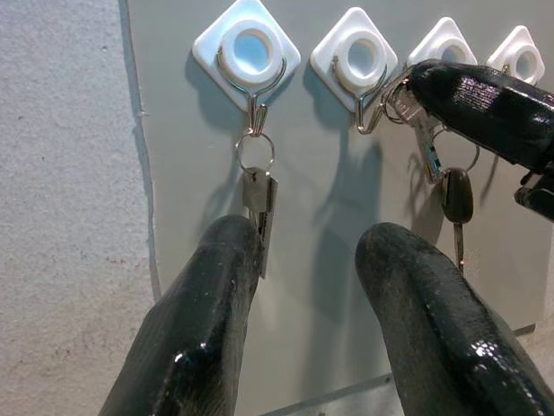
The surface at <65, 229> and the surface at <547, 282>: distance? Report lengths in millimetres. ~351 mm.
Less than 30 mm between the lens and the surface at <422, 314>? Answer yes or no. No.
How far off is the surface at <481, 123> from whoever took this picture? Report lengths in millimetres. ~158 mm.
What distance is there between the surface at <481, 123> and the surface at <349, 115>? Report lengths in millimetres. ~65 mm.
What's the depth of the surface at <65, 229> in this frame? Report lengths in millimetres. ~164 mm.
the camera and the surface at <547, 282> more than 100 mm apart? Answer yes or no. Yes.
